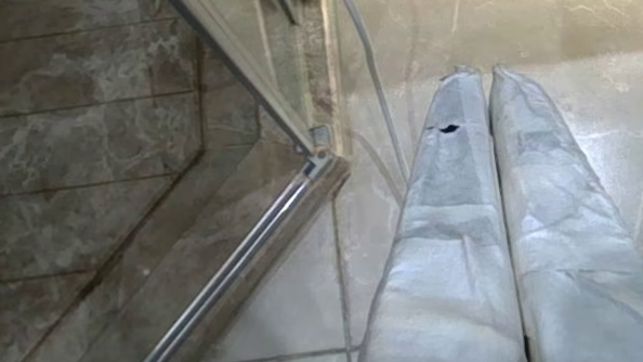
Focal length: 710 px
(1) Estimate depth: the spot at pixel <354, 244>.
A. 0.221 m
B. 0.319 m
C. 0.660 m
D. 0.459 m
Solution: C
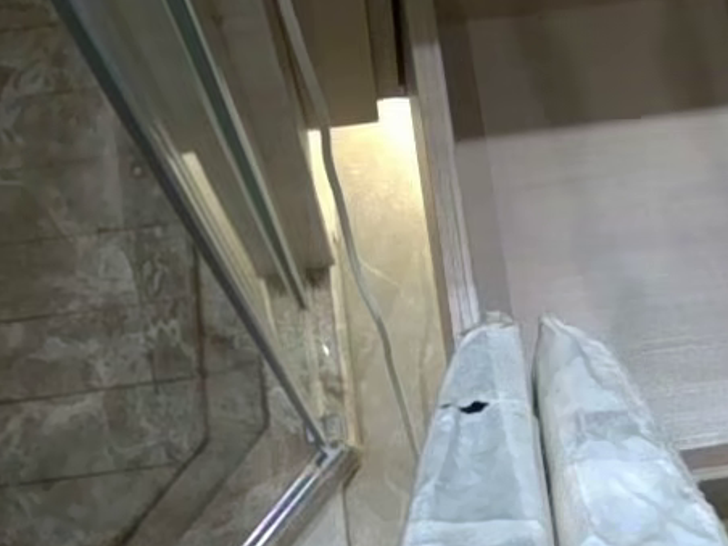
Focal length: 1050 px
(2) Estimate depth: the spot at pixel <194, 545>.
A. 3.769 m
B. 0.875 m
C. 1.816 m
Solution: B
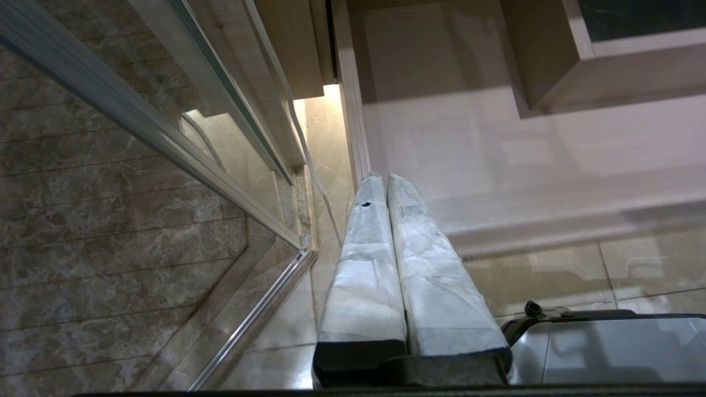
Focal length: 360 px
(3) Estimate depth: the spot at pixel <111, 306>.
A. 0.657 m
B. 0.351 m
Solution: A
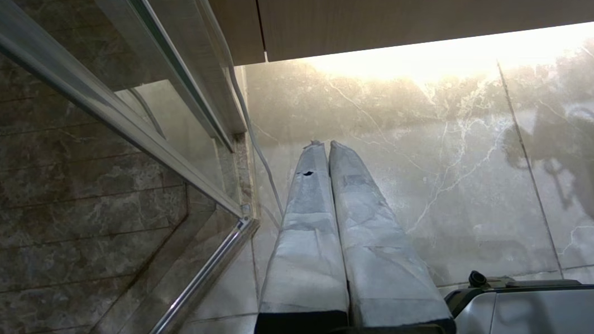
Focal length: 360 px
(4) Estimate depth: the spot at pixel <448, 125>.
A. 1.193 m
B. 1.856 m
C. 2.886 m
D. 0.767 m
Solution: D
